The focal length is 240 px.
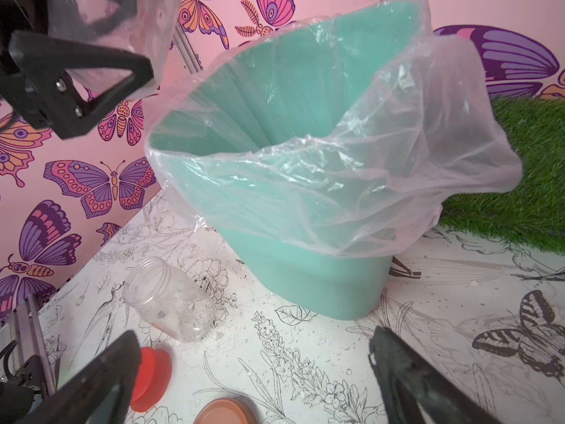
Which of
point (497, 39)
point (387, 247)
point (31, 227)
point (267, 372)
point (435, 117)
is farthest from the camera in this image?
point (31, 227)

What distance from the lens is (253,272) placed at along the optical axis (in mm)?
324

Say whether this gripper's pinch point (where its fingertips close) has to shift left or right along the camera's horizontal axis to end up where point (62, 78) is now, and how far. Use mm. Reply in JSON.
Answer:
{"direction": "left", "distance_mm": 135}

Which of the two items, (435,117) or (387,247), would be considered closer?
(435,117)

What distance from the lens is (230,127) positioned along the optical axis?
278 millimetres

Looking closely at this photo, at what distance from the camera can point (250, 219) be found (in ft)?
0.586

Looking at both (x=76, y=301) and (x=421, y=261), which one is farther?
(x=76, y=301)

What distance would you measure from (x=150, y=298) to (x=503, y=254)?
421 mm

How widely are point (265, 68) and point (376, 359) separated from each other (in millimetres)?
310

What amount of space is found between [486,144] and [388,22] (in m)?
0.148

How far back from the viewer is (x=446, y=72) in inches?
5.27

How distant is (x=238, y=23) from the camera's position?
1.892 feet

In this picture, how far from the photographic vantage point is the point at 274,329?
333 millimetres

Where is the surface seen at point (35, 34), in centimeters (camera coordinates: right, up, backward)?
(-15.2, 10.2, -12.7)

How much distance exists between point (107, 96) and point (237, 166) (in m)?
0.131

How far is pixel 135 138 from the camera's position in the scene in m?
0.655

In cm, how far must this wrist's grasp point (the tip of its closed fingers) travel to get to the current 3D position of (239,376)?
26.3

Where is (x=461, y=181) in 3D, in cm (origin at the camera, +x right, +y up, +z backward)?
(8.6, 1.4, -12.7)

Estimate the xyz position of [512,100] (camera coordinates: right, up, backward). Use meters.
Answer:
(0.342, 0.156, -0.400)

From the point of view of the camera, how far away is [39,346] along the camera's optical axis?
0.428 metres

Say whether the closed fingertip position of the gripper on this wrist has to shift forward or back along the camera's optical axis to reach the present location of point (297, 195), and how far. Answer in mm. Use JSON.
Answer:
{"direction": "forward", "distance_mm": 35}

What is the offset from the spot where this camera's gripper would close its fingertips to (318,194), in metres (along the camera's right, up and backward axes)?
(0.028, 0.057, -0.029)

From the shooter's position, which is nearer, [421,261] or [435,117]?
[435,117]

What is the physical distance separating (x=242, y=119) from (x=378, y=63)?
6.24 inches

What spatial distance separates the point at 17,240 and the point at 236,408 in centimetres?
64.0

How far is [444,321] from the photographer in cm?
29.0

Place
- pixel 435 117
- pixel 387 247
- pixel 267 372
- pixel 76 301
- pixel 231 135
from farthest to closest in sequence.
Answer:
pixel 76 301 → pixel 267 372 → pixel 231 135 → pixel 387 247 → pixel 435 117
